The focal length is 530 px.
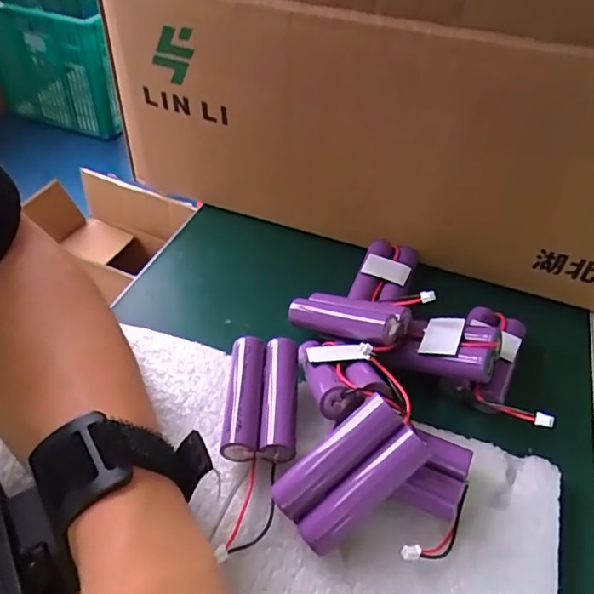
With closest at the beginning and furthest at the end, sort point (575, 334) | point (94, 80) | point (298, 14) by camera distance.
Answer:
point (298, 14), point (575, 334), point (94, 80)

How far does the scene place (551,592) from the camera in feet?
0.755

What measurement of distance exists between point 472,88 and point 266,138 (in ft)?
0.562

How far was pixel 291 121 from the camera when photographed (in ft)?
1.344

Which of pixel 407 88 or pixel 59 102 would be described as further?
pixel 59 102

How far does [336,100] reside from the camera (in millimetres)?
368

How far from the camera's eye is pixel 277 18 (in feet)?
0.985

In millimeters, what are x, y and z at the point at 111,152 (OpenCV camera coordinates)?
(-604, -468, 1738)

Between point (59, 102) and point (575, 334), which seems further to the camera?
point (59, 102)

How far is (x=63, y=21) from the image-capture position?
1621 millimetres

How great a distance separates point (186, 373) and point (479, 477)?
0.163 m

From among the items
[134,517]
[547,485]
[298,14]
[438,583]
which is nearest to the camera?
[134,517]

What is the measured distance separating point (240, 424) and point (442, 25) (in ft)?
0.749

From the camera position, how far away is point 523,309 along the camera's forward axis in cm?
37.3

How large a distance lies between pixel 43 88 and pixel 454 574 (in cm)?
197.7

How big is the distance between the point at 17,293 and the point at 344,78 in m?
0.229

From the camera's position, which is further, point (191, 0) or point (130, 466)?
point (191, 0)

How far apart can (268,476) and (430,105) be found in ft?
0.811

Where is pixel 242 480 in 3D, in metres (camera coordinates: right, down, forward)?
(-0.026, 0.088, 0.257)

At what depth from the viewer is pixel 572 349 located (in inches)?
13.96

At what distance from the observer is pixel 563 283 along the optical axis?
0.358 m

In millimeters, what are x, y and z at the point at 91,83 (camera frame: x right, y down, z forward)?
(-652, -676, 1698)

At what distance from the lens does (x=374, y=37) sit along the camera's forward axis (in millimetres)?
287
